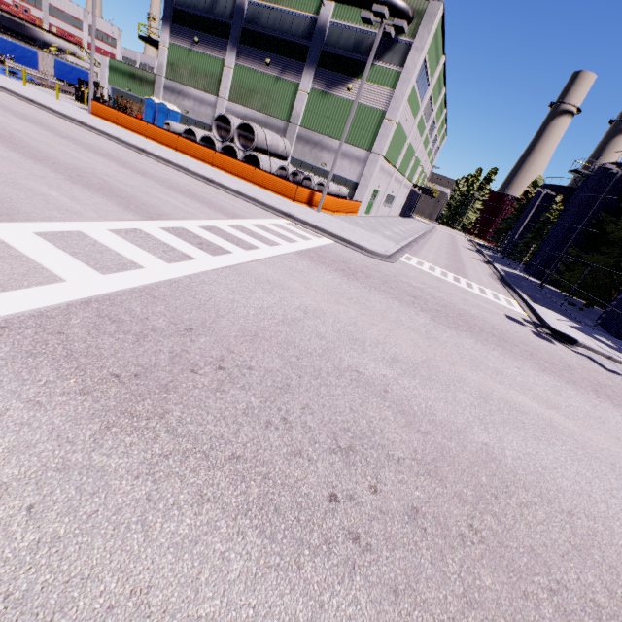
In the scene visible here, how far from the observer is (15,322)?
12.1 ft

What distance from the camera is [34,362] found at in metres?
3.31

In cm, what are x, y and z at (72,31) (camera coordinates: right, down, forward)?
(-5289, -6194, 6894)

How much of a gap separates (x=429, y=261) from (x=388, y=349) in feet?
47.0

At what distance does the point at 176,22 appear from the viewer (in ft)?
96.5

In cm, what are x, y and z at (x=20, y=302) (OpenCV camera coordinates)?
(-375, -11, 402)

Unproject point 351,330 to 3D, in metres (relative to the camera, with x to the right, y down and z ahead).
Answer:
(0.86, 0.43, 6.66)

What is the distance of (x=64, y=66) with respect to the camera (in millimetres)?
37531

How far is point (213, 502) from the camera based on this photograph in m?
2.69

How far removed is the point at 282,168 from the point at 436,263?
13.3m

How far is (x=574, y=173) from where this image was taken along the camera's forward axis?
109 feet

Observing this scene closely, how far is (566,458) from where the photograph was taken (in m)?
5.18

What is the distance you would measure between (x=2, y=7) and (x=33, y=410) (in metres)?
98.0

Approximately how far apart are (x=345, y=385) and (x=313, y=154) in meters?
27.4

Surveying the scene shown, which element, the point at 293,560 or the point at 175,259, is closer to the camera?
the point at 293,560

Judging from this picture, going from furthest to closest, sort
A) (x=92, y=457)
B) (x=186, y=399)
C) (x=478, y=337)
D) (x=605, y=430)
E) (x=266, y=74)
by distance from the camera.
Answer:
1. (x=266, y=74)
2. (x=478, y=337)
3. (x=605, y=430)
4. (x=186, y=399)
5. (x=92, y=457)

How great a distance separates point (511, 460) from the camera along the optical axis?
4.63 meters

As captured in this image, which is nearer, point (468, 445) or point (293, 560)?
point (293, 560)

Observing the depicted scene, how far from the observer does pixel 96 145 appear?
15.5m

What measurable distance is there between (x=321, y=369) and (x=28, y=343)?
3.71 metres

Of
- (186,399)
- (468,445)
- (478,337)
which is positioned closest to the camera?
(186,399)

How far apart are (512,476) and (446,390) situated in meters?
1.73
